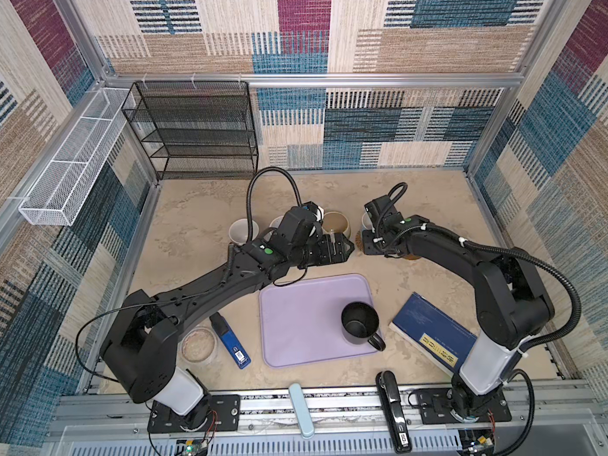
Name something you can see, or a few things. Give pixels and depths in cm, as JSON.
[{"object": "blue black stapler", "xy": [239, 349], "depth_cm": 79.9}, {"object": "black stapler on rail", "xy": [385, 380], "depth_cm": 74.3}, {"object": "blue hardcover book", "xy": [424, 326], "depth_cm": 85.9}]
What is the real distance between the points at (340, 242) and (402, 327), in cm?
31.8
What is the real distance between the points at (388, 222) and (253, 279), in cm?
34.9
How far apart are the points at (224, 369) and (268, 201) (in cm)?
53.5
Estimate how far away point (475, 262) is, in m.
0.52
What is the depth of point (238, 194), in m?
1.17
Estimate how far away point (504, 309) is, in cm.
48.2
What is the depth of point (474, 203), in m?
1.14
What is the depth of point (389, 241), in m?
0.71
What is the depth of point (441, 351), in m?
0.81
